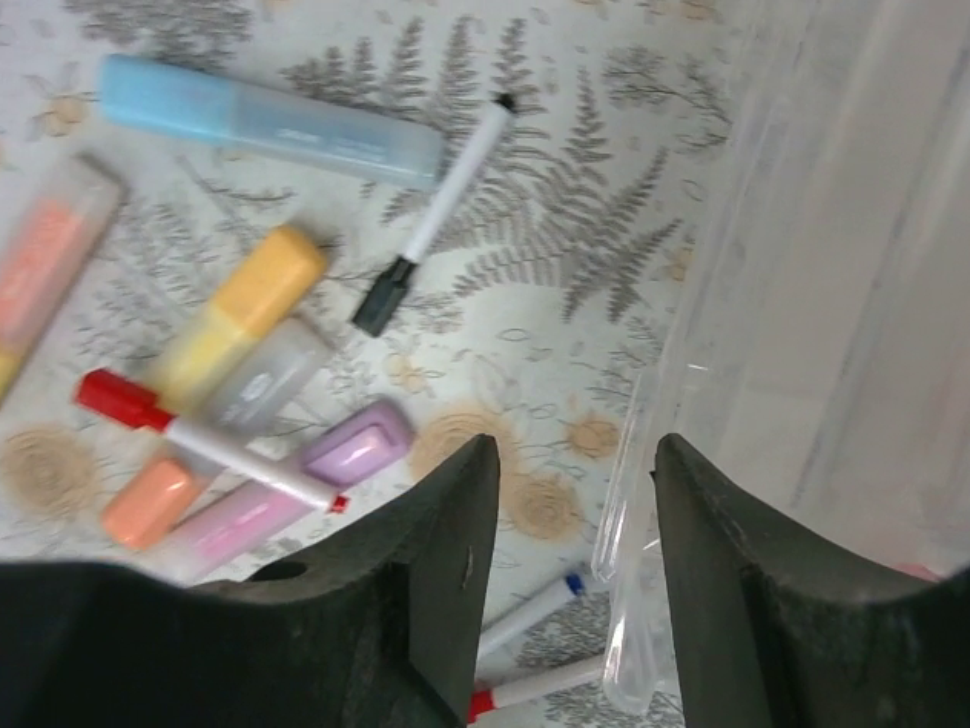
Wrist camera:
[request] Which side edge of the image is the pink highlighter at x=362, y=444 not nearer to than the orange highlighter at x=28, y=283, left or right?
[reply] left
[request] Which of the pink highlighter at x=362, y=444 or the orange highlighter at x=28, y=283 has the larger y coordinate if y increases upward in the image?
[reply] the orange highlighter
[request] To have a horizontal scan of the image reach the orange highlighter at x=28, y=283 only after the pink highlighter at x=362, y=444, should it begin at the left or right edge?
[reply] right
